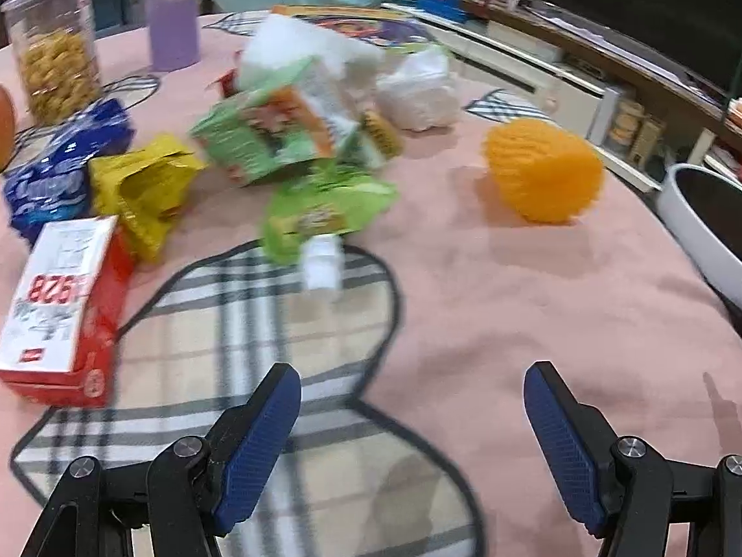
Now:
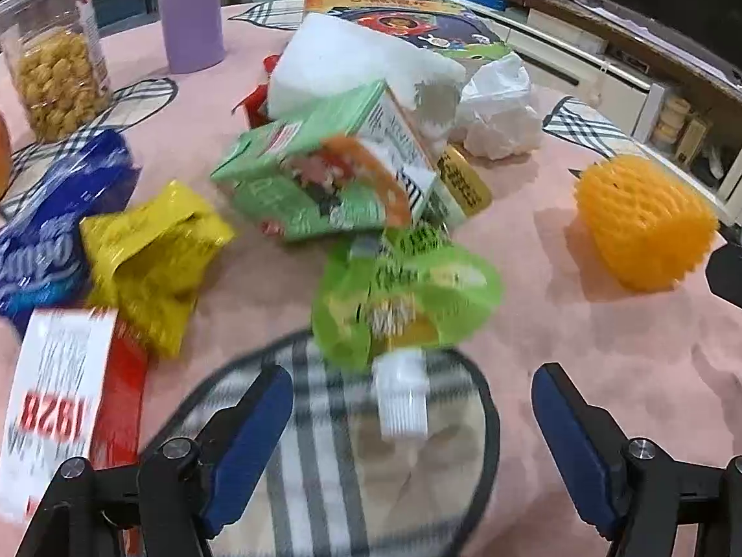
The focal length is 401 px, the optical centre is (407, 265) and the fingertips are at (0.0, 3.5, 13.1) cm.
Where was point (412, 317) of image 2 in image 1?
[330, 214]
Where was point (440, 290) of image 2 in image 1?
[351, 192]
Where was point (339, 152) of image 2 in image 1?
[282, 100]
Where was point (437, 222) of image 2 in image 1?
[361, 164]
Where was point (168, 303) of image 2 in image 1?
[153, 220]
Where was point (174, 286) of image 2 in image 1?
[159, 207]
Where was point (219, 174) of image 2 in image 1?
[196, 130]
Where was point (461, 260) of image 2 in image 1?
[373, 182]
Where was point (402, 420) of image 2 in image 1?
[318, 278]
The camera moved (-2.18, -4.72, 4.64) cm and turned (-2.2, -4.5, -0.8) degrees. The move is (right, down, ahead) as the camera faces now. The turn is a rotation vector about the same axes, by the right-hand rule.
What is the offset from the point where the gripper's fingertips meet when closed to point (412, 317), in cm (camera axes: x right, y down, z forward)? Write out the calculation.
Same point in image 1: (330, 214)
Lens distortion: small
Corrected for the turn = (330, 214) rotated by (2.2, 4.5, 0.8) degrees = (363, 198)
Parallax in y = 198 - 317 = -119 px
Pixels from centre = 198 - 265 = -67 px
Depth = (focal length × move down - pixels from centre × move ahead) / parallax = (401 × (-4.72) - (-67) × 4.64) / (-119) = (-1892.72 - (-310.88)) / (-119) = -1581.84 / (-119) = 13.3 cm
Right of the camera = (x - centre x) × depth / focal length = (412 - 407) × 13.3 / 401 = 0.2 cm
Down from the camera = (y - centre y) × depth / focal length = (317 - 265) × 13.3 / 401 = 1.7 cm
From the fingertips = (right, down, depth) - fingertips = (0.2, 1.7, 13.3) - (0.0, 3.5, 13.1) = (0.2, -1.8, 0.2) cm
Between the fingers? maybe
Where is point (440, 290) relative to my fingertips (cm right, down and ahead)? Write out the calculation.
Same point in image 1: (351, 192)
Lens distortion: small
Corrected for the turn = (351, 192) rotated by (2.2, 4.5, 0.8) degrees = (384, 176)
Parallax in y = 176 - 290 = -114 px
Pixels from centre = 176 - 265 = -89 px
Depth = (focal length × move down - pixels from centre × move ahead) / parallax = (401 × (-4.72) - (-89) × 4.64) / (-114) = (-1892.72 - (-412.96)) / (-114) = -1479.76 / (-114) = 13.0 cm
Right of the camera = (x - centre x) × depth / focal length = (440 - 407) × 13.0 / 401 = 1.1 cm
Down from the camera = (y - centre y) × depth / focal length = (290 - 265) × 13.0 / 401 = 0.8 cm
From the fingertips = (right, down, depth) - fingertips = (1.1, 0.8, 13.0) - (0.0, 3.5, 13.1) = (1.1, -2.7, -0.1) cm
Between the fingers? no
